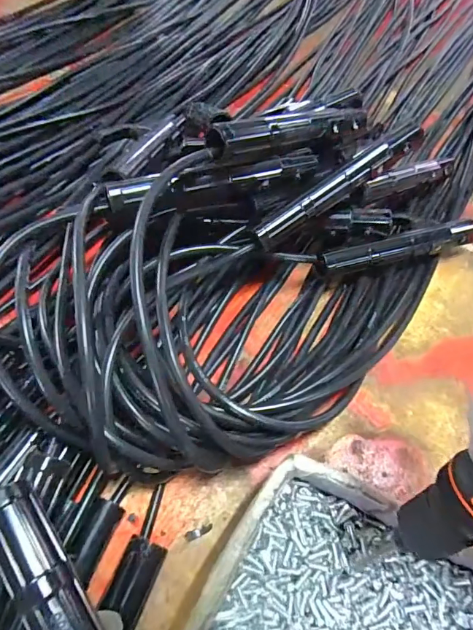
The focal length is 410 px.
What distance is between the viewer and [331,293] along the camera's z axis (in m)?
0.453

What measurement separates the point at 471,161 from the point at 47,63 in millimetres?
709

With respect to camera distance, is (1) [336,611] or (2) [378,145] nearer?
(1) [336,611]

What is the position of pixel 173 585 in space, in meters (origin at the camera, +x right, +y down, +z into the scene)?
(-0.048, 0.205, 0.310)

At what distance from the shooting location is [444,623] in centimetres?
27.4

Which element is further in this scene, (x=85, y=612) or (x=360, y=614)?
(x=360, y=614)

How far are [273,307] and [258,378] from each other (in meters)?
0.088

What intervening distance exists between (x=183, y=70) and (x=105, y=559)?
27.54 inches

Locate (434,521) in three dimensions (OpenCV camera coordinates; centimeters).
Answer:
(10.3, 10.7, 21.2)

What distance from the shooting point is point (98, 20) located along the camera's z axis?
77.8 centimetres

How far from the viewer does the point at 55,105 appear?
627 mm

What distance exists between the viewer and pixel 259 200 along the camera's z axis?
382 mm

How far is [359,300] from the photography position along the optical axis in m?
0.431

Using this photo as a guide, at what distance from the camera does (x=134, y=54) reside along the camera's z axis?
0.710 m

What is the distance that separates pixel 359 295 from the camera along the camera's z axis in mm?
436

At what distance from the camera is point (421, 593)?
0.282m

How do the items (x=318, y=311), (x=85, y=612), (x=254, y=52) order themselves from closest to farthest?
(x=85, y=612) → (x=318, y=311) → (x=254, y=52)

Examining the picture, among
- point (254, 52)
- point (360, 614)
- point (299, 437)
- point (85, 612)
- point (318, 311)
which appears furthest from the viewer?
point (254, 52)

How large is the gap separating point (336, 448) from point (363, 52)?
0.692m

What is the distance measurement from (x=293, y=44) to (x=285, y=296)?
20.83 inches

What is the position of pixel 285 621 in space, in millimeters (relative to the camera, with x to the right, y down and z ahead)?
(33, 206, 274)
